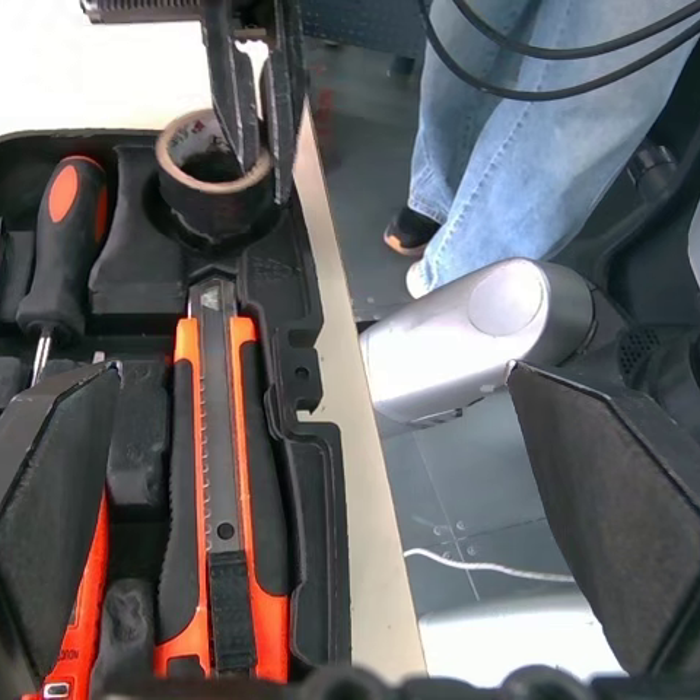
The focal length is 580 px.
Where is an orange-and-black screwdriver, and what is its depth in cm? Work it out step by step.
Location: (226, 568)
Opposite edges: (171, 476), (277, 481)
Size in the image = √((277 - 171)² + (481 - 476)²) = 106 px
Actual size ≈ 3.3 cm
Distance from the camera = focal length · actual size / size in the image = 580 · 3.3 / 106 = 18.1 cm
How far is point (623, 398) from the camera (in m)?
0.076
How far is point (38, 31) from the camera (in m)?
0.340
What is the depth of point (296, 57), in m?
0.202
